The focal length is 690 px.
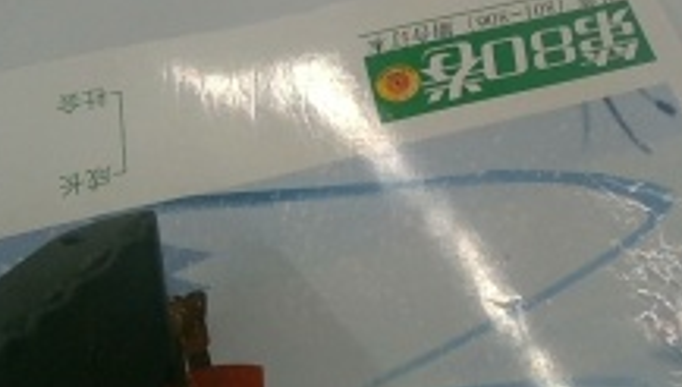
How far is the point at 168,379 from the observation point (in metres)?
0.092

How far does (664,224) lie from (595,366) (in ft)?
0.080

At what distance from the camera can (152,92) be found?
4.66 inches

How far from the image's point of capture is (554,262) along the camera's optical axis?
0.096 meters

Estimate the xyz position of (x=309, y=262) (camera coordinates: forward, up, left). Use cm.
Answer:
(10.1, -1.0, 0.4)

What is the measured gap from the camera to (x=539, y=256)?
0.097 meters

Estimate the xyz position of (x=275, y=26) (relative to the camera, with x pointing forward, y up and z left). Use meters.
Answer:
(0.121, 0.029, 0.011)

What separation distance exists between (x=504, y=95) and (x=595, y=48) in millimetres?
19

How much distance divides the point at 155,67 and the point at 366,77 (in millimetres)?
36

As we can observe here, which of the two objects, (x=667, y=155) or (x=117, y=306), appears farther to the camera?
(x=667, y=155)

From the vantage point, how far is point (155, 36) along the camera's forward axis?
0.149 meters

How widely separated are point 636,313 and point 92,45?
11.9 cm

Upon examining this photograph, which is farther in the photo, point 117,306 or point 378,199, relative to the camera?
point 378,199

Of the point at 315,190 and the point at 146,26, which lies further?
the point at 146,26

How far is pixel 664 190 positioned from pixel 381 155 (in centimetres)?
4.4

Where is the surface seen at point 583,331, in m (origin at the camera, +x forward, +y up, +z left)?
(0.091, -0.019, -0.034)

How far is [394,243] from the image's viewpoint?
101 millimetres

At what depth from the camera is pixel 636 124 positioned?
104mm

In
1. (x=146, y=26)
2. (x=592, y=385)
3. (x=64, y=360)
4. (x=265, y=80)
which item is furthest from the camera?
(x=146, y=26)

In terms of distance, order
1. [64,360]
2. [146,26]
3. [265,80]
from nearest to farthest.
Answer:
1. [64,360]
2. [265,80]
3. [146,26]

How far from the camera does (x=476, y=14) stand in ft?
0.385

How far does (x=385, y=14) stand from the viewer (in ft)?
0.393

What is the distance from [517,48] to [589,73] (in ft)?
0.042
